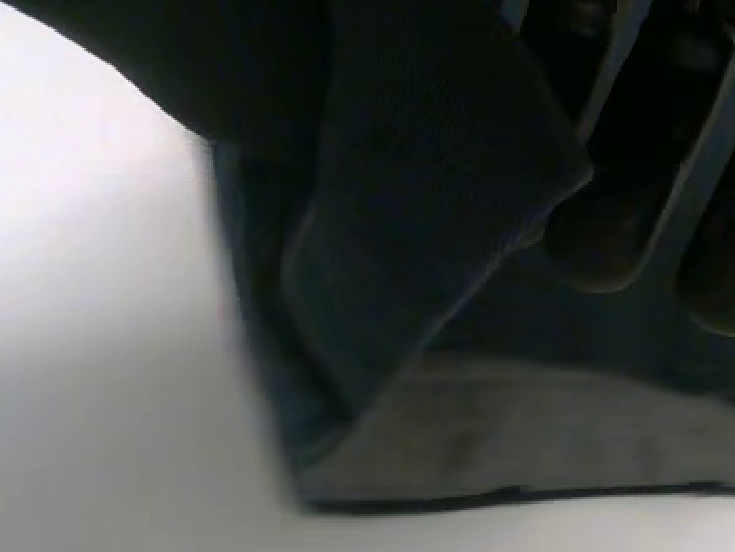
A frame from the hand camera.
The distance between the camera and the surface at column 630, row 449 comes out to 0.250 m.
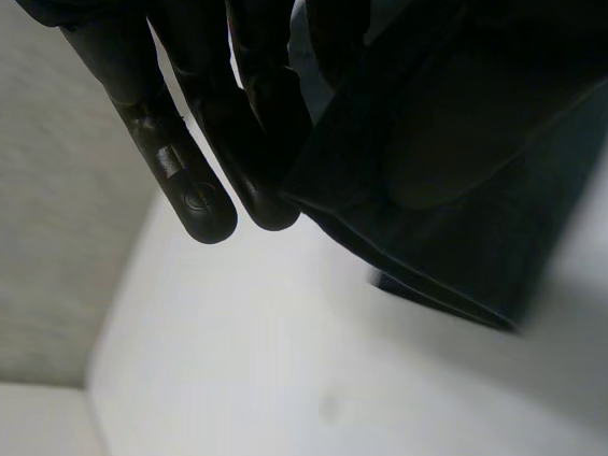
The distance between the camera and the surface at column 167, row 205 comes out to 0.713 m.
